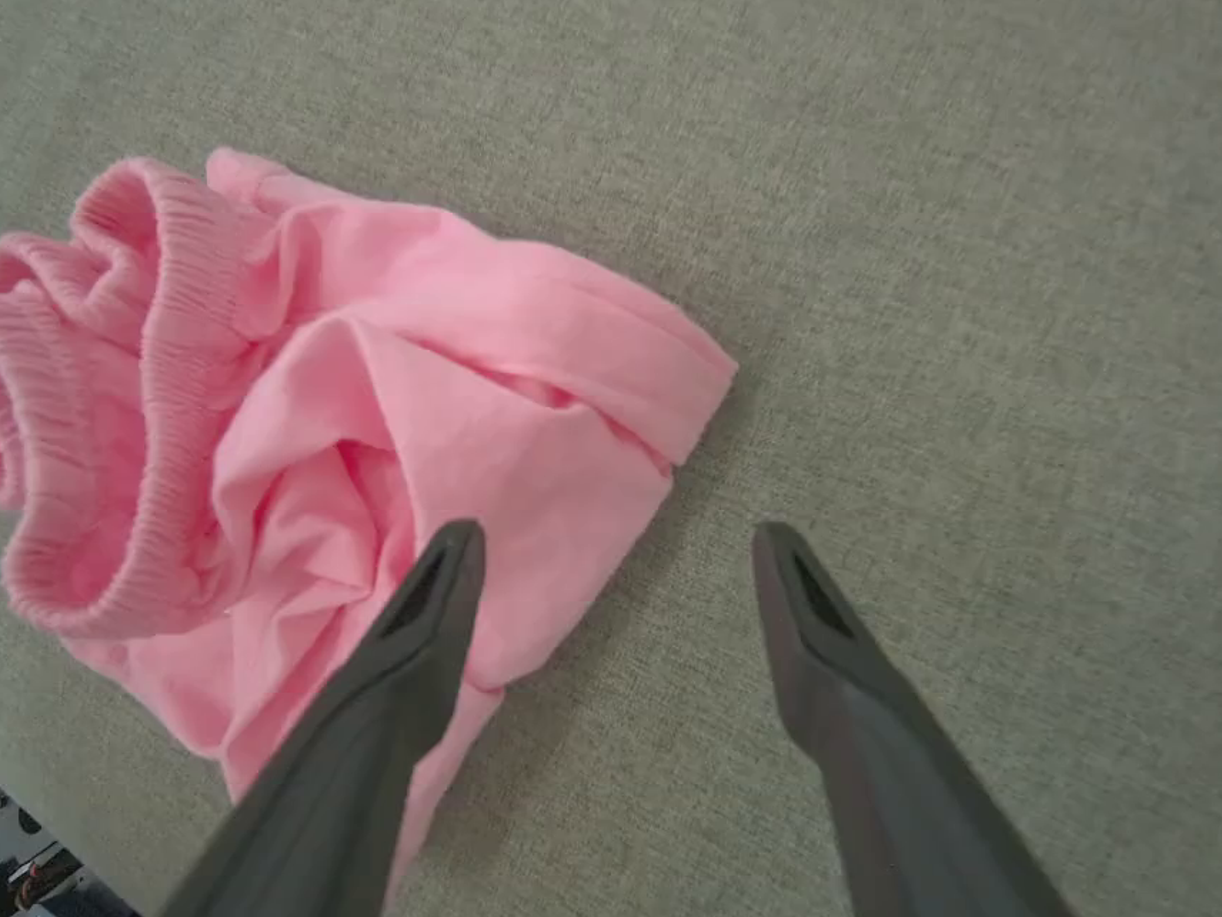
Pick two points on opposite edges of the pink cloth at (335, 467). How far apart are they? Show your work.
True size ~ 16.4 cm
Edge pixels: (8, 236), (567, 632)
Size in the image = sqrt((567 - 8)**2 + (632 - 236)**2) = 685 px
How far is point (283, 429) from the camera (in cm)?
14.1
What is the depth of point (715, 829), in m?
0.168
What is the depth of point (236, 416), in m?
0.146
